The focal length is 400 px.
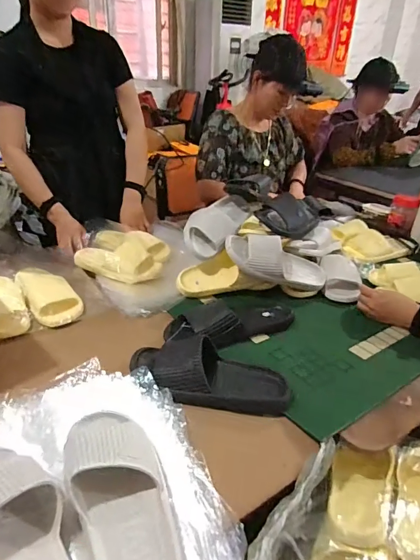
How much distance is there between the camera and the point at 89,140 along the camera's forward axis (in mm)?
1322

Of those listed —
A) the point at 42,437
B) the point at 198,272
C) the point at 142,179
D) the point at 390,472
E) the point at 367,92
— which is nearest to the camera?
the point at 42,437

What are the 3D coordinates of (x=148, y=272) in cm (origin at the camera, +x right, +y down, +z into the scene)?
(-15.4, -1.8, 98.8)

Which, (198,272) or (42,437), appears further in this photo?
(198,272)

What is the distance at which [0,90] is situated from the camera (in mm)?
1124

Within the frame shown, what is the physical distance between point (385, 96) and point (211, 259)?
5.991 ft

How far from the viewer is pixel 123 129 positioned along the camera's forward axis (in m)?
1.320

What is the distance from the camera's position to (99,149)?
134.0 cm

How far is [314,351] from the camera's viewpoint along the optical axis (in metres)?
0.815

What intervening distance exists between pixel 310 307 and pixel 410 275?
1.065 ft

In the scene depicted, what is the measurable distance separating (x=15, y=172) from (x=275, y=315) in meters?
0.844

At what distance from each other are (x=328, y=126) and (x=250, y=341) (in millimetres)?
1914

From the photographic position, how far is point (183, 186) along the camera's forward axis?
2059 mm

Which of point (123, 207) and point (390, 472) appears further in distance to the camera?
point (123, 207)

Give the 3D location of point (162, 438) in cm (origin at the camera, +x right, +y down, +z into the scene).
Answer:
(-6.8, 22.6, 56.6)

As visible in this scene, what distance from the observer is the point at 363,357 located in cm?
82.3

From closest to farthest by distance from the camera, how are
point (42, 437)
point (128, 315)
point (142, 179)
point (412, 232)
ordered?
point (42, 437)
point (128, 315)
point (142, 179)
point (412, 232)

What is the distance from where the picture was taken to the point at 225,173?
1.625 meters

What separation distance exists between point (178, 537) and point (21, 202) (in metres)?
1.064

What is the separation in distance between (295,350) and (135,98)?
95.3cm

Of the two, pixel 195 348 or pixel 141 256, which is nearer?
pixel 195 348

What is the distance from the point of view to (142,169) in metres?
1.301

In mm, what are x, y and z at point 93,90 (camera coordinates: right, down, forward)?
(-374, -612, 1278)
